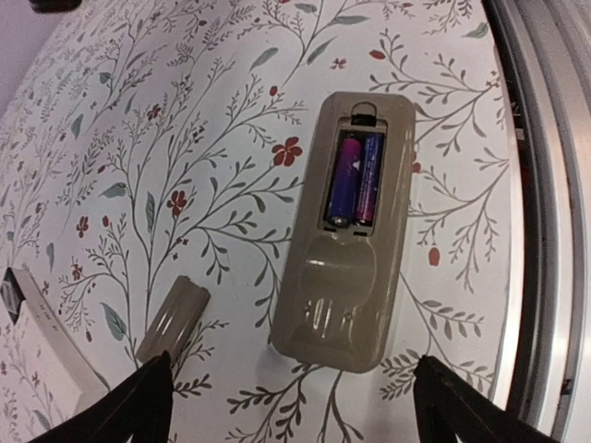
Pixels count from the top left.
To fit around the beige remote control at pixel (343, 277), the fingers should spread 4.7 cm.
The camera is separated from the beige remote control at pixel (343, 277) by 12.2 cm.
